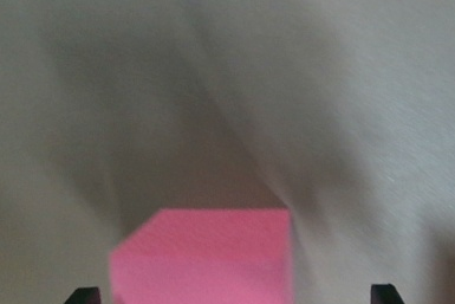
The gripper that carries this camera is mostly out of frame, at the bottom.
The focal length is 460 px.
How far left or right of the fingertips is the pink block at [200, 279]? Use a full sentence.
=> The side-to-side move that centers the gripper on the pink block at [200, 279] is 0.011m to the left.
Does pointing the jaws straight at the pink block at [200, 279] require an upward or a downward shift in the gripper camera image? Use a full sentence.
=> From the wrist cam's viewpoint, getting the tool on the pink block at [200, 279] means going up.
